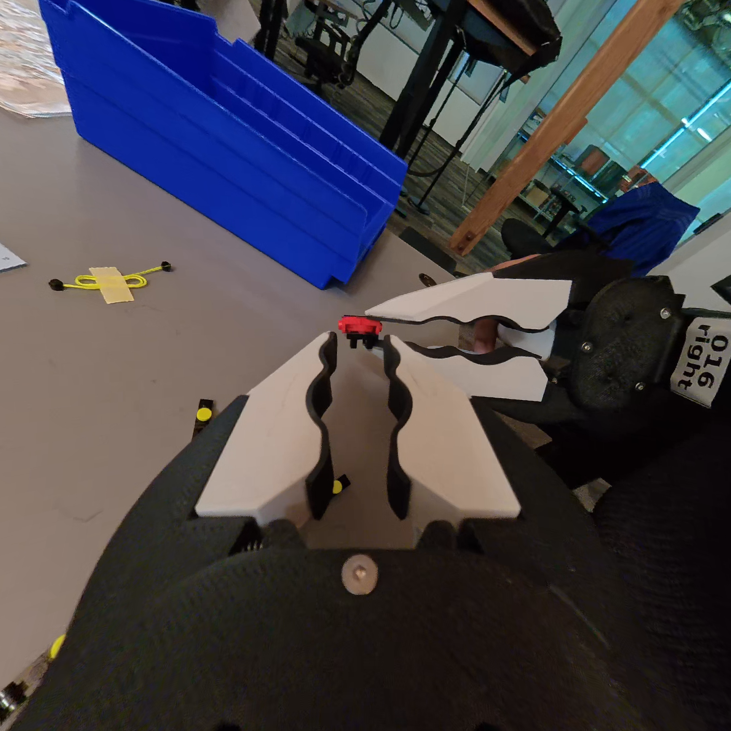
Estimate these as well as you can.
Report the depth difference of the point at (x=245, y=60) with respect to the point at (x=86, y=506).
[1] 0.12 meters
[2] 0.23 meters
2

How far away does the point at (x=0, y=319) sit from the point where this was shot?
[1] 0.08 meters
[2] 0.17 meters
2

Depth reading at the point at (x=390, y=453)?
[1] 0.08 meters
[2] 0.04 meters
1

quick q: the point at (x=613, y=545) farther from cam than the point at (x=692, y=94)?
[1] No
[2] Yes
1

